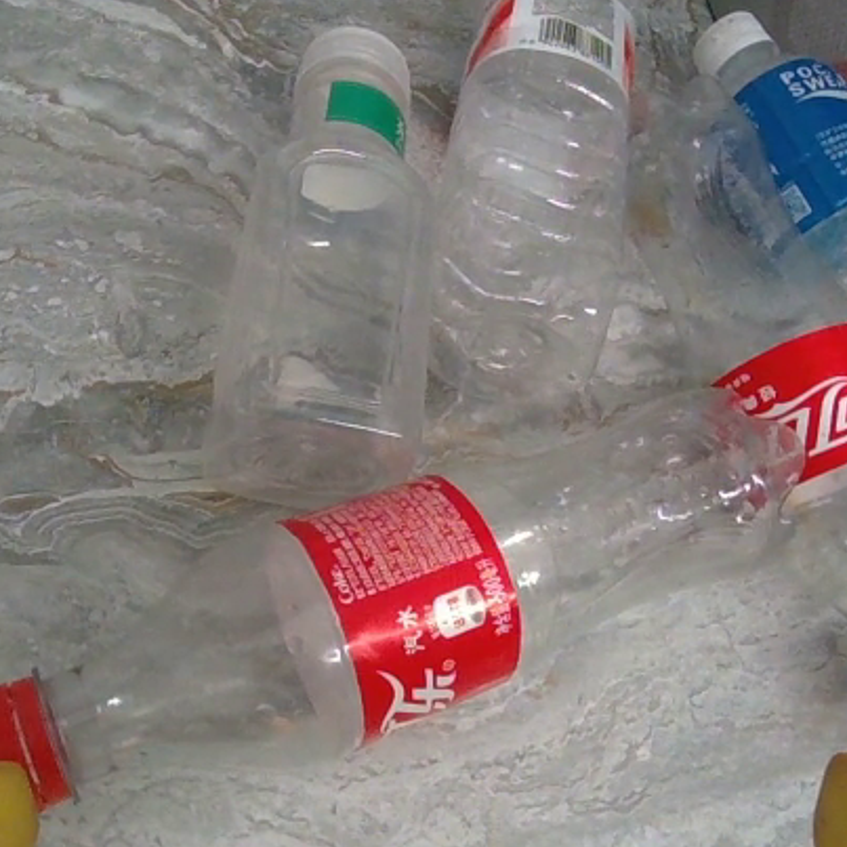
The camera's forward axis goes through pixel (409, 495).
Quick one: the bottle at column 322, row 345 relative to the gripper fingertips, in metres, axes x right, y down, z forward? (-0.025, -0.075, 0.129)
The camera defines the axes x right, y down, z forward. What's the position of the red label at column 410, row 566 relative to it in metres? (0.000, 0.017, 0.197)
